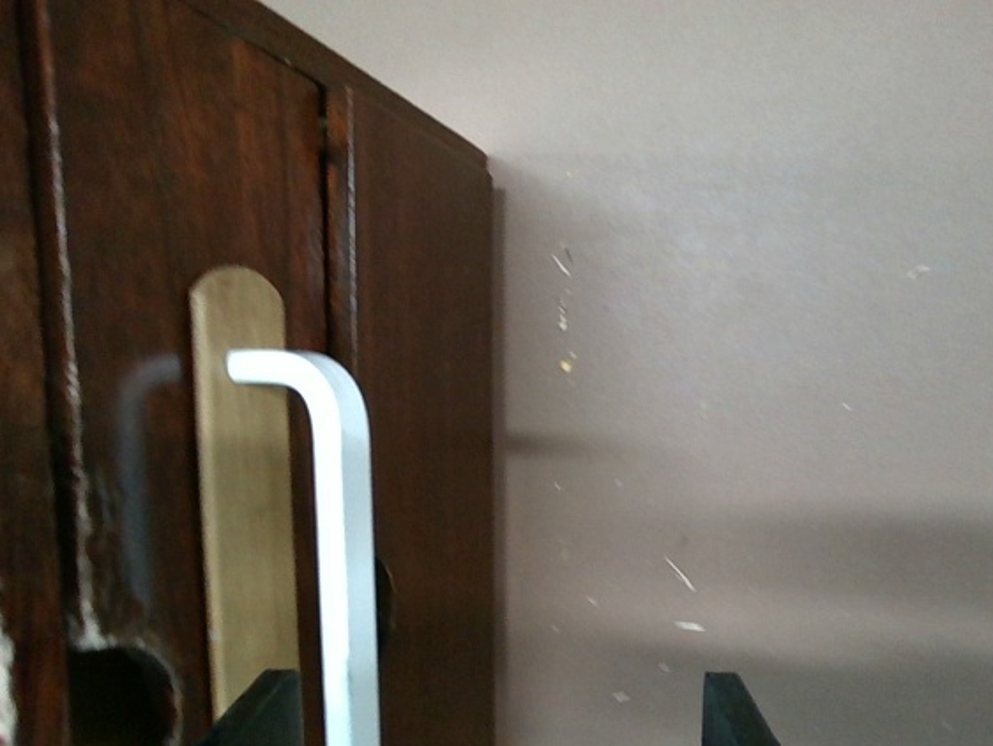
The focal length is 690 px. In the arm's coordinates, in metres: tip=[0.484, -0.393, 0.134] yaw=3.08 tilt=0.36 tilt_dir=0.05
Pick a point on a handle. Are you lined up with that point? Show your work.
Handle: pixel (317, 379)
Spot straight below the gripper: (635, 535)
Offset right in the image ≈ -0.038 m
Offset up in the image ≈ 0.076 m
Image right, in the arm's axes = (cos(yaw), sin(yaw)) = (cos(3.08), sin(3.08)) = (-0.998, 0.062)
Image up, in the arm's axes = (-sin(yaw), cos(yaw)) = (-0.062, -0.998)
Move = offset right · image right + offset up · image up = -0.038 · (-0.998, 0.062) + 0.076 · (-0.062, -0.998) = (0.033, -0.078) m
Target = tip + move = (0.484, -0.393) + (0.033, -0.078) = (0.517, -0.471) m
Distance to move = √(0.033² + (-0.078)²) = 0.085 m
Lined up (within 0.02 m)? 0.085 ≥ 0.02, so no
